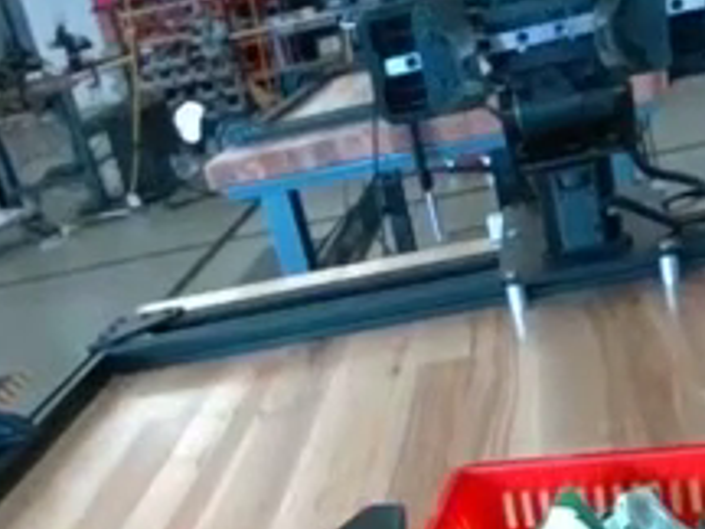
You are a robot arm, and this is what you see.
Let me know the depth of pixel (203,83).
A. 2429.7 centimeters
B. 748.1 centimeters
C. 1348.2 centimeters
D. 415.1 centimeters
D
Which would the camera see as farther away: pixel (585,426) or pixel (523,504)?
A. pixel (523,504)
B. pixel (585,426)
B
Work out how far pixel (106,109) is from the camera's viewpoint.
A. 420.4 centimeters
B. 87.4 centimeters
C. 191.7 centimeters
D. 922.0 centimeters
A
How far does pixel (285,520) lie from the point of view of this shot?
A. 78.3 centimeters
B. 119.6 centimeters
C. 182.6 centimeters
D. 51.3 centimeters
D
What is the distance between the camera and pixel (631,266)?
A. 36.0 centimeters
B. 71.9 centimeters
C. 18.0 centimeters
B
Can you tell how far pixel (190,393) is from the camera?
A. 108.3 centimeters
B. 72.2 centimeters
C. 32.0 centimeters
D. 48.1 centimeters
B
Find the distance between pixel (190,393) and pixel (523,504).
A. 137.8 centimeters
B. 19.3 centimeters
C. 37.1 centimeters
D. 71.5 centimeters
C
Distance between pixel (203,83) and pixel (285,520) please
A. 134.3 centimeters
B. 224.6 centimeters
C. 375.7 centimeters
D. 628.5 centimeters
C
